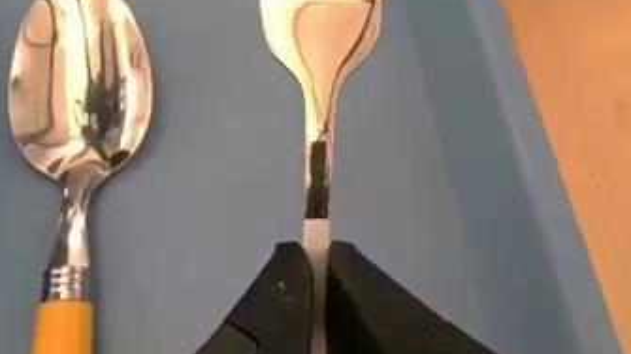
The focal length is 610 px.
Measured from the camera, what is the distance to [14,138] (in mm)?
172

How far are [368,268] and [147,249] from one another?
0.272 ft

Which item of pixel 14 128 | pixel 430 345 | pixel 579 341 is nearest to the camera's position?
pixel 430 345

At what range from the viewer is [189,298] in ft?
0.501

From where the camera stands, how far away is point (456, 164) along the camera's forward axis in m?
0.178

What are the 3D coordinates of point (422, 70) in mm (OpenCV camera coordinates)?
(33, -33, 195)

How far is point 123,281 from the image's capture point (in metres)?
0.153

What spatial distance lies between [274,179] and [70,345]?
0.226 feet

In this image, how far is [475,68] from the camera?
0.575 ft

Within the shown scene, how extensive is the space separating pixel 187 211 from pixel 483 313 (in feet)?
0.267

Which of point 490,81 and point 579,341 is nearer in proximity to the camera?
point 579,341

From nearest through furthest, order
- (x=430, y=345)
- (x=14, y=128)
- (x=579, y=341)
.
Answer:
1. (x=430, y=345)
2. (x=579, y=341)
3. (x=14, y=128)

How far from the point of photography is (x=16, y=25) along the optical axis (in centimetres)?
19.4

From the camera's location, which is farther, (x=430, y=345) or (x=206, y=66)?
(x=206, y=66)

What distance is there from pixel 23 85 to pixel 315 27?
10.4cm

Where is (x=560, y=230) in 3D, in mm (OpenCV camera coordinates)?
(56, 12, 146)

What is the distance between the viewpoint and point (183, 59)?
0.629 ft

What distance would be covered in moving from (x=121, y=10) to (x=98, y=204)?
5.7 cm

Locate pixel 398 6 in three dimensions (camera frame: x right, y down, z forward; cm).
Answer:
(2.7, -5.7, 20.8)

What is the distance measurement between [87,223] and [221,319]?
1.79 inches

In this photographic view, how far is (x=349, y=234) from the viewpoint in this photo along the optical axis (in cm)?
16.5

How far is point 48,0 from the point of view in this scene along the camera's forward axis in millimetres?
168

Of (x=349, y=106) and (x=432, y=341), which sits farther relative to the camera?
(x=349, y=106)
